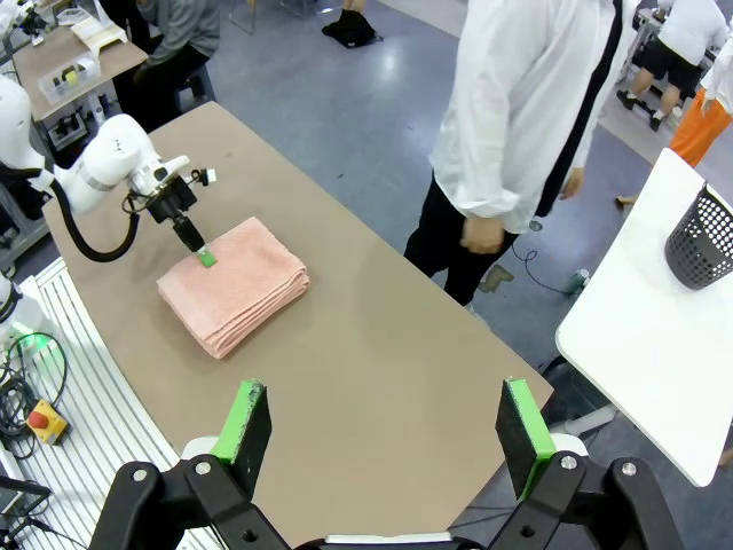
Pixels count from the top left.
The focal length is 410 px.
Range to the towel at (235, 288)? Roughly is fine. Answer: About 0.7 m.
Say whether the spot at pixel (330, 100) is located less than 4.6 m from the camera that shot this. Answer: Yes.
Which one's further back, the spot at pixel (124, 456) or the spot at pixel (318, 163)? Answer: The spot at pixel (318, 163).
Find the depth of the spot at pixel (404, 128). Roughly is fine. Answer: About 2.5 m.
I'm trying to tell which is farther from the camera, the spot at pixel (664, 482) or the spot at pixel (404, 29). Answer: The spot at pixel (404, 29).
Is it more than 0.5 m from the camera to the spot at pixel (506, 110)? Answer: Yes.
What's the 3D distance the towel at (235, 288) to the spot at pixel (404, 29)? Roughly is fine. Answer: About 3.4 m.
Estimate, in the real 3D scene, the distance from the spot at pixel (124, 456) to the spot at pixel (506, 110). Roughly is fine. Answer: About 1.0 m.
